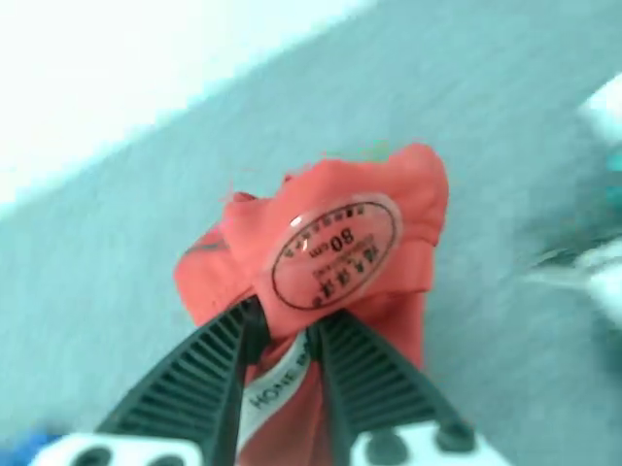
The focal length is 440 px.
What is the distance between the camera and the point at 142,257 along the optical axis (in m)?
0.33

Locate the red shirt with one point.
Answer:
(330, 252)

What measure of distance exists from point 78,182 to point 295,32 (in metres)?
0.22

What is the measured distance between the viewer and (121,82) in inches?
15.01

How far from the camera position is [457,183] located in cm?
32.3

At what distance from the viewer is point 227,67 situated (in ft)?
1.22

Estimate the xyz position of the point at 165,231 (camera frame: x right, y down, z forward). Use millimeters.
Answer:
(-103, 1, 333)

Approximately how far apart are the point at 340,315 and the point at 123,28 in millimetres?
350

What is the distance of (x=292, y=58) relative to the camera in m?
0.37

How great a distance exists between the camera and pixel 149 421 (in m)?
0.08

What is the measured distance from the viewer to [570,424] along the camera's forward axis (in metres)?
0.27

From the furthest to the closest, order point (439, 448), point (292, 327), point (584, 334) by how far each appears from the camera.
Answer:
point (584, 334) > point (292, 327) > point (439, 448)

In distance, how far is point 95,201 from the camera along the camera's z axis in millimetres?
346

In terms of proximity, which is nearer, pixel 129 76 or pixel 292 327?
pixel 292 327

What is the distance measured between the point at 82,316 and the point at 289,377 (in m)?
0.26

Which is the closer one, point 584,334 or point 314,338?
point 314,338

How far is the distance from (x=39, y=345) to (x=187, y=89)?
0.23 meters

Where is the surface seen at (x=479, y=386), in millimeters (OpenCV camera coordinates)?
(113, 101, 286)
